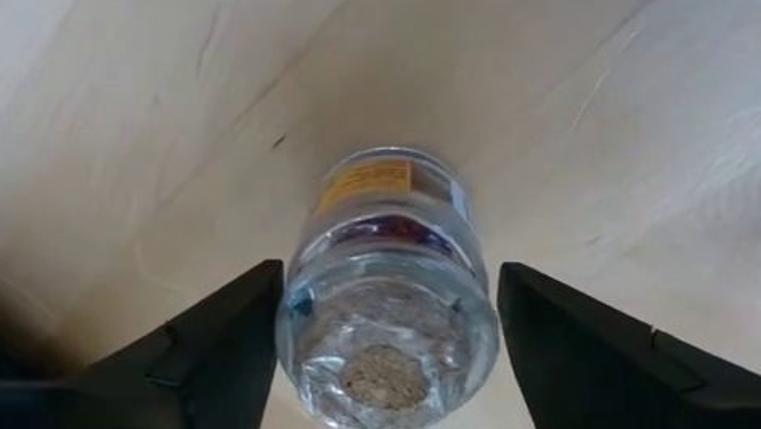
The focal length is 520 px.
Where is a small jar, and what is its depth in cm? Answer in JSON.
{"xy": [386, 293], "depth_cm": 8.4}
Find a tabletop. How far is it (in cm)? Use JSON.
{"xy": [66, 60], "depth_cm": 12.7}
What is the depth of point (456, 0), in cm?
11.3
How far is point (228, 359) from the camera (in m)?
0.072
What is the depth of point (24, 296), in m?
0.160
